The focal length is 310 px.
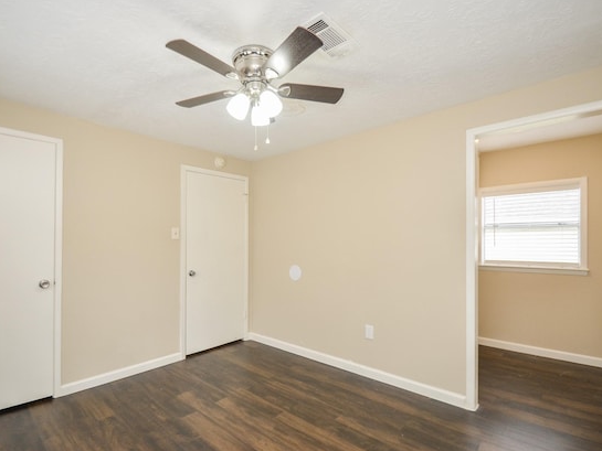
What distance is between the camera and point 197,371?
10.4 feet

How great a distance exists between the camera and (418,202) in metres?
2.84

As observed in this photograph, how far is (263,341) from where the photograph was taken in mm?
4061

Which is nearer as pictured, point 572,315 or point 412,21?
point 412,21

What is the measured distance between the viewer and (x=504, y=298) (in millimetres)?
3913

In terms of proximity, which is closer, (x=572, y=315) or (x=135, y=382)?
(x=135, y=382)

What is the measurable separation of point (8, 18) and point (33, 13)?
0.52 ft

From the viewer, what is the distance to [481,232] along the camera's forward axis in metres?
4.16

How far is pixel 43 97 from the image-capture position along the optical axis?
234 centimetres

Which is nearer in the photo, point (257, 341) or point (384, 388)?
point (384, 388)

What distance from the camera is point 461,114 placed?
2.61m

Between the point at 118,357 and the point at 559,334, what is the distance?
4653 mm

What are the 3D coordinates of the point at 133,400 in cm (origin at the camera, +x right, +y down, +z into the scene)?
(-141, 147, 257)

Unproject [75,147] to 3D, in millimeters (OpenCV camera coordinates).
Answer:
(-2028, -704, 2741)

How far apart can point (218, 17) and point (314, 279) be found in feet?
8.87

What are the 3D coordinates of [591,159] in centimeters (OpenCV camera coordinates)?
(305, -70, 343)

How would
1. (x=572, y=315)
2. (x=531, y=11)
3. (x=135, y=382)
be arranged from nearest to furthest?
(x=531, y=11) < (x=135, y=382) < (x=572, y=315)

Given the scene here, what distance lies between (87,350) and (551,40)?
407 centimetres

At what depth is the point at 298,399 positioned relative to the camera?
8.61ft

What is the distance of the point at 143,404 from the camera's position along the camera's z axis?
2521mm

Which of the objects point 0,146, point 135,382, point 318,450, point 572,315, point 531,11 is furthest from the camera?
point 572,315

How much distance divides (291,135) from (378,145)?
893mm

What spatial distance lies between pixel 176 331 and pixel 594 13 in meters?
4.04
